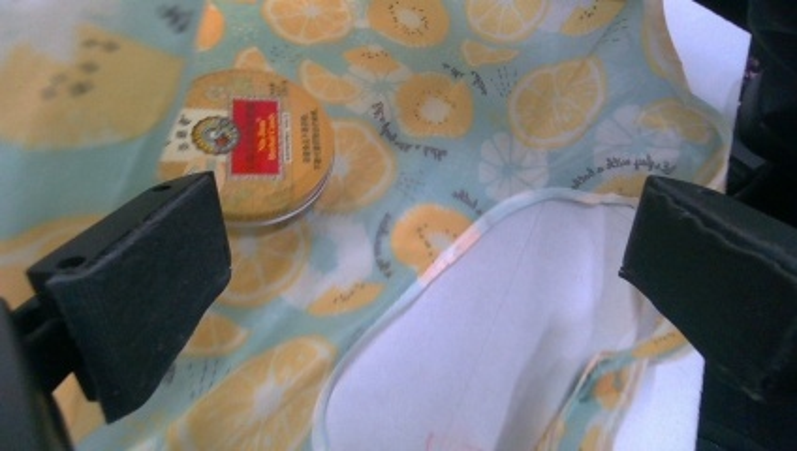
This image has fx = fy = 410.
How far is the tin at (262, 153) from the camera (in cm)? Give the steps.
Real size ≈ 6.4 cm
Opposite edges: (181, 112), (324, 184)
Size in the image = √((324 − 181)² + (184 − 112)²) = 160 px
Depth = focal length × real size / size in the image = 410 × 6.4 / 160 = 16.4 cm
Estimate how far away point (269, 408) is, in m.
0.145
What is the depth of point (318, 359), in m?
0.153
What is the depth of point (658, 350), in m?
0.197
